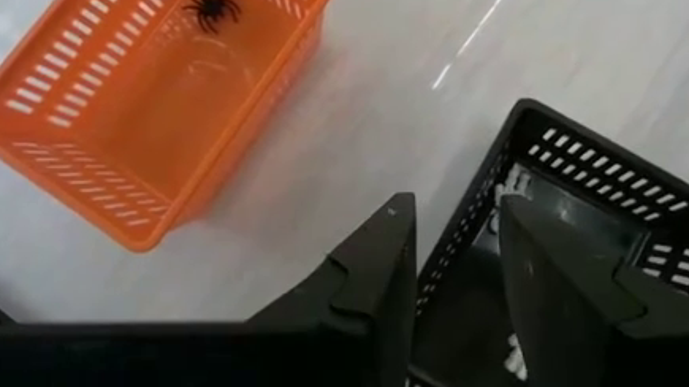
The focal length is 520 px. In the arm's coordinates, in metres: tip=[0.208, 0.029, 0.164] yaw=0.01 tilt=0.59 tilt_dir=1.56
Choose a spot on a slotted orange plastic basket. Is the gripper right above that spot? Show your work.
Slotted orange plastic basket: at (141, 61)
Where the gripper would land: (434, 236)
Error right in the image ≈ -0.166 m
Error up in the image ≈ 0.101 m
Image right, in the arm's axes = (cos(yaw), sin(yaw)) = (cos(0.01), sin(0.01)) = (1.000, 0.010)
Image up, in the arm's axes = (-sin(yaw), cos(yaw)) = (-0.010, 1.000)
Move = error right × image right + error up × image up = -0.166 × (1.000, 0.010) + 0.101 × (-0.010, 1.000) = (-0.167, 0.099) m
Goal = tip + move = (0.208, 0.029) + (-0.167, 0.099) = (0.041, 0.128) m
Distance to move = √((-0.167)² + 0.099²) = 0.194 m
Lined up (within 0.02 m)? 0.194 ≥ 0.02, so no
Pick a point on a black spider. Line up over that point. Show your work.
Black spider: at (206, 2)
Where the gripper would land: (434, 236)
Error right in the image ≈ -0.130 m
Error up in the image ≈ 0.135 m
Image right, in the arm's axes = (cos(yaw), sin(yaw)) = (cos(0.01), sin(0.01)) = (1.000, 0.010)
Image up, in the arm's axes = (-sin(yaw), cos(yaw)) = (-0.010, 1.000)
Move = error right × image right + error up × image up = -0.130 × (1.000, 0.010) + 0.135 × (-0.010, 1.000) = (-0.131, 0.134) m
Goal = tip + move = (0.208, 0.029) + (-0.131, 0.134) = (0.077, 0.163) m
Distance to move = √((-0.131)² + 0.134²) = 0.187 m
Lined up before moving (within 0.02 m)? 0.187 ≥ 0.02, so no
